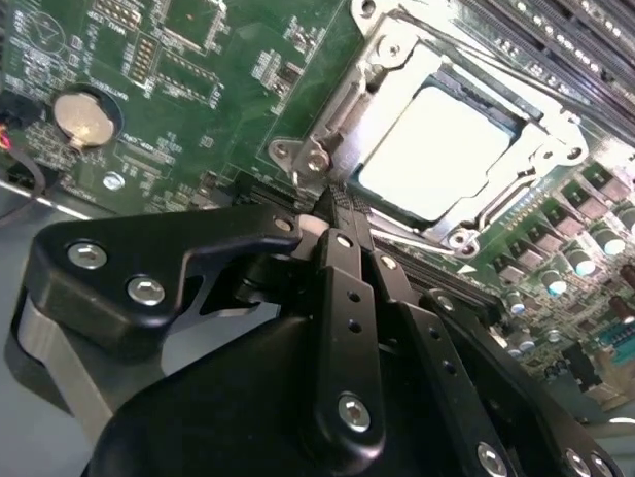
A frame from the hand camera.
1. camera to point column 526, row 353 distance pls
I need it in m. Reply in plain English.
0.231 metres.
2. what is distance of point column 192, row 219 to the camera
I need it in m. Reply in plain English.
Point column 192, row 219 sits about 0.092 metres away.
3. Compare the depth of point column 551, row 315 and point column 120, row 385. Which is farther? Reply in plain English.
Farther: point column 551, row 315
4. From where this photo was taken, how far away is point column 71, row 369? I need it in m. Reply in plain English.
Around 0.065 metres.
5. Taking depth into account, what's the distance between point column 257, row 414 and point column 71, row 369? I need it in m. Reply in plain English.
Roughly 0.031 metres.
6. If I'm looking through this camera, how far away is point column 278, row 341? I need it in m. Reply in plain English.
0.078 metres or so.
